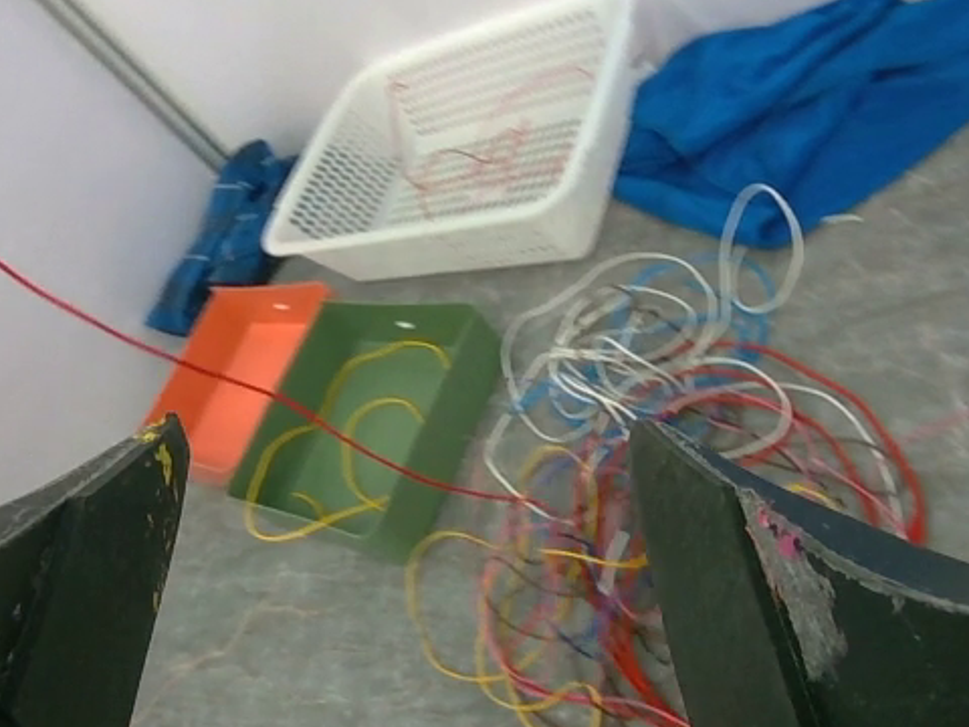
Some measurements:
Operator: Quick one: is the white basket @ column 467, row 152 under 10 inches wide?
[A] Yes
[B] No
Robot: [B] No
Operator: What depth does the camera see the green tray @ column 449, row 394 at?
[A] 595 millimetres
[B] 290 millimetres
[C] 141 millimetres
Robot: [A] 595 millimetres
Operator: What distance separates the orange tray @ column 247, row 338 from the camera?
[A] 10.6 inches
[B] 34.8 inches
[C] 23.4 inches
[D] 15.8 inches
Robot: [B] 34.8 inches
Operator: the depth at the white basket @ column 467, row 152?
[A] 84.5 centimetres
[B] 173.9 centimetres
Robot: [A] 84.5 centimetres
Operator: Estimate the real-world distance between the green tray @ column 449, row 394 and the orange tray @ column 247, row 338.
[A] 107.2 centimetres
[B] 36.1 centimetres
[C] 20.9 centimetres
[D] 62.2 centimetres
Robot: [B] 36.1 centimetres
